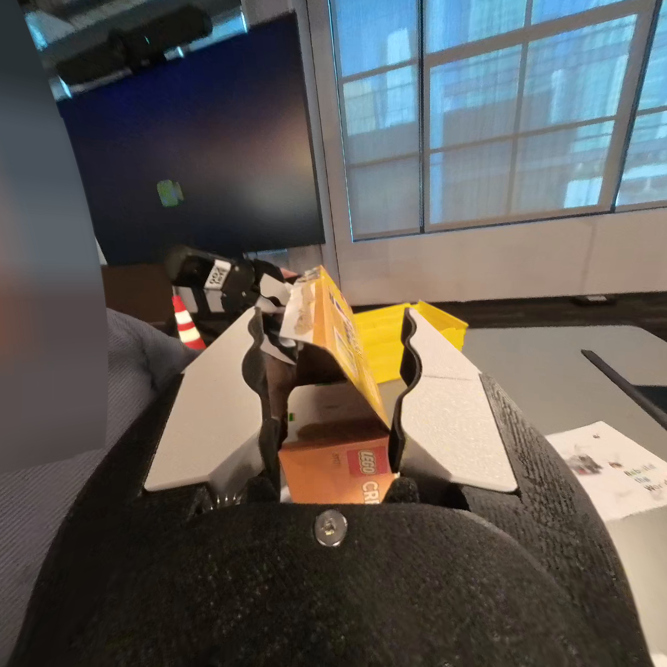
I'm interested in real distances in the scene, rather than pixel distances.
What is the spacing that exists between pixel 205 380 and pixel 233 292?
0.298 meters

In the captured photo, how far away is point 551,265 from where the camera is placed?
2596 mm

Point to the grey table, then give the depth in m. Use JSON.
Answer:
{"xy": [541, 361], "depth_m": 0.628}

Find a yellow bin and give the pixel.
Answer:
(440, 324)

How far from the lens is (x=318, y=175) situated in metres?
2.576

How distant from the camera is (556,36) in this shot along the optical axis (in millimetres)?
2095

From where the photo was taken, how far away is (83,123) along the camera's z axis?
63.87 inches

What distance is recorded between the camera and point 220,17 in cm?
229.6

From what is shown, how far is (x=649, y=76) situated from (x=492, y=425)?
3.588 meters

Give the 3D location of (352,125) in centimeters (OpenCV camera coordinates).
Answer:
(17.7, -193.9, 261.0)

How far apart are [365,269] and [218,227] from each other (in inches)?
66.88

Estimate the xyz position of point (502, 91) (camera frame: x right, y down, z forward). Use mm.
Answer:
(1379, -1970, 2278)

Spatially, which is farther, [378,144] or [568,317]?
[378,144]

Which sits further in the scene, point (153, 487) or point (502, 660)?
point (153, 487)

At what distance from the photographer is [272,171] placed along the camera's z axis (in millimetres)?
1462

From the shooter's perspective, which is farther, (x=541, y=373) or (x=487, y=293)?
(x=487, y=293)

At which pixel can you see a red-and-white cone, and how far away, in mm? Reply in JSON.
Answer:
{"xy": [186, 324], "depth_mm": 1799}

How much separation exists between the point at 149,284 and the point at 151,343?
11.689ft

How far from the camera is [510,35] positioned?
84.45 inches

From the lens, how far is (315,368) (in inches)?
11.17
